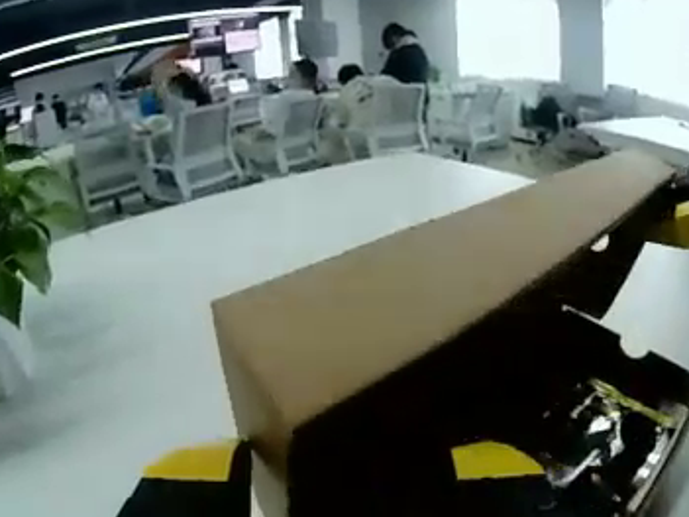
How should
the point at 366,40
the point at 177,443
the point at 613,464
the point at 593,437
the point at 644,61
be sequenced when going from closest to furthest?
1. the point at 613,464
2. the point at 593,437
3. the point at 177,443
4. the point at 644,61
5. the point at 366,40

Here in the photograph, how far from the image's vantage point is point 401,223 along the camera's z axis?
768 mm

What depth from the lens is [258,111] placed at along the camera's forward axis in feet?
9.725

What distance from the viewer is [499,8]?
4600 mm

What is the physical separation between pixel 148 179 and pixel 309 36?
2.062 metres

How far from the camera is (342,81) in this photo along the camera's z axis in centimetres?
342.6

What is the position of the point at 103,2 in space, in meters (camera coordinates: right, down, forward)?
(-3.435, -3.676, 4.390)

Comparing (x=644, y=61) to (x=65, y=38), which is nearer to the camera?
(x=644, y=61)

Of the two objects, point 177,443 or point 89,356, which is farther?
point 89,356

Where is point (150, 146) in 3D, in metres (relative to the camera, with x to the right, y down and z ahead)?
(-1.381, -0.802, 2.667)

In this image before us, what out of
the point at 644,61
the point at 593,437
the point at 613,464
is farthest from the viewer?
the point at 644,61

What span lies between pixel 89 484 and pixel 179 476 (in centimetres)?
31.0

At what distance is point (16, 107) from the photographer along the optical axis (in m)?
4.668

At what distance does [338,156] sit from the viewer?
129.52 inches

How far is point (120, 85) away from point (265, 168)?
438.4 cm

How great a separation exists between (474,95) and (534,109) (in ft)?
4.040

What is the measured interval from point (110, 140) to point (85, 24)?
3969 millimetres

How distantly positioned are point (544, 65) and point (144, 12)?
5.876 metres

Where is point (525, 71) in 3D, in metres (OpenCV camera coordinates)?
(2.328, -2.394, 4.613)

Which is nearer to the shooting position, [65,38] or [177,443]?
[177,443]

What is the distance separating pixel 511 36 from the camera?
4615 mm

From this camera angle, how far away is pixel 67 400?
1.222 ft

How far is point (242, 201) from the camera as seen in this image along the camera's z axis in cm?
95.9
